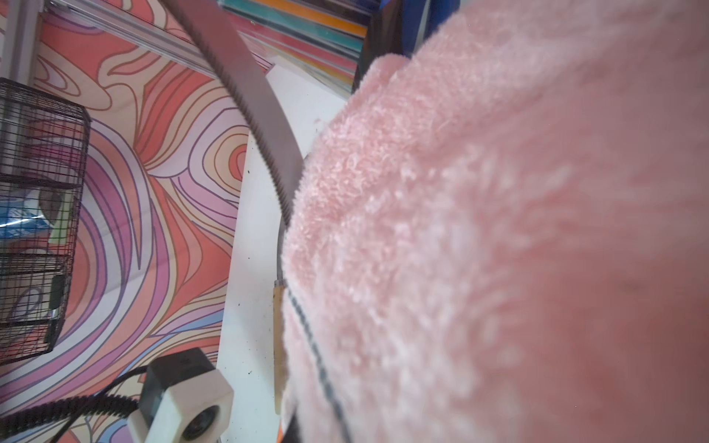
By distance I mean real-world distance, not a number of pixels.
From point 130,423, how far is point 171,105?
0.609m

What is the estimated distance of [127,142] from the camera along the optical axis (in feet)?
1.715

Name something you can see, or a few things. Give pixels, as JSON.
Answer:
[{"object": "pale-pink fuzzy rag", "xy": [498, 229]}]

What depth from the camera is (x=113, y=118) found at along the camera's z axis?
1.662ft

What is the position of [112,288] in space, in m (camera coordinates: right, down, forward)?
(-0.490, 0.135, 0.529)

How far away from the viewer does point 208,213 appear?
0.623m

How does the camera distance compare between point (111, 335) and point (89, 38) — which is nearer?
point (89, 38)

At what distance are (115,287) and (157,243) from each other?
4.44 inches

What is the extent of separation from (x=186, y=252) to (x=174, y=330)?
0.180 metres

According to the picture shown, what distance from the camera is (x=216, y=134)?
2.031 feet

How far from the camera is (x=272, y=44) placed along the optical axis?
0.591 feet

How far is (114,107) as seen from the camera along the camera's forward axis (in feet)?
1.661

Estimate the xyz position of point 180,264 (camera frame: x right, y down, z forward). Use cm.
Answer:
(-38.9, 9.6, 59.8)

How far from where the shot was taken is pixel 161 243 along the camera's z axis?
57.1 centimetres

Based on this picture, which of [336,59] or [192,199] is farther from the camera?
[192,199]

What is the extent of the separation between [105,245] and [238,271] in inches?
10.84

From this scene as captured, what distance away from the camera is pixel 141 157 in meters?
0.539
